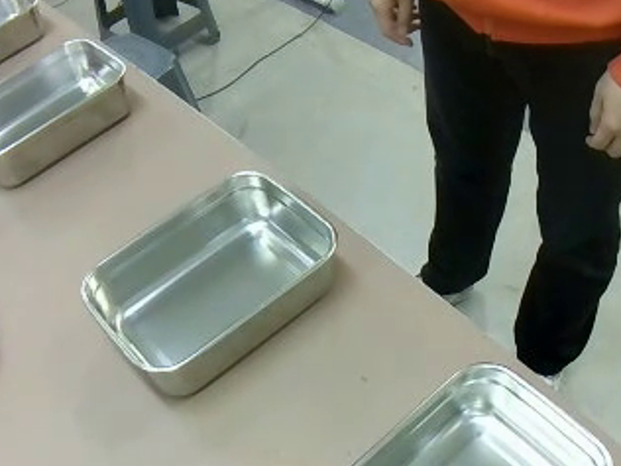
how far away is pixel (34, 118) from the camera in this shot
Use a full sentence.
The distance from the camera to pixel (34, 118) comes out to 30.2 inches.
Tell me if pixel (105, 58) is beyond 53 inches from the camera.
No
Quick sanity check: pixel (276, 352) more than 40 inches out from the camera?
No
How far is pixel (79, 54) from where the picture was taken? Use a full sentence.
The distance from the camera to pixel (79, 54) is 30.8 inches.
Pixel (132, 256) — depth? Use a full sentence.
In this image, the depth of pixel (132, 256) is roughly 22.1 inches.
